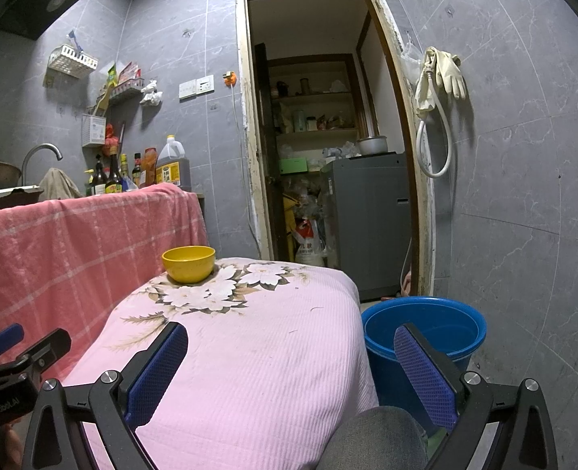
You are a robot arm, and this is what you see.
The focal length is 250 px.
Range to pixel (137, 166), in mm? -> Estimated at 915 millimetres.
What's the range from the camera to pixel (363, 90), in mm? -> Close to 1898 millimetres.
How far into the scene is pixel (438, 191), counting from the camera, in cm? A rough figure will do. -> Close to 90 centimetres.
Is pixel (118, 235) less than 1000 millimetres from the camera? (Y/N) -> Y.
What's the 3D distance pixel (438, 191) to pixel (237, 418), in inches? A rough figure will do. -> That's roughly 41 inches.
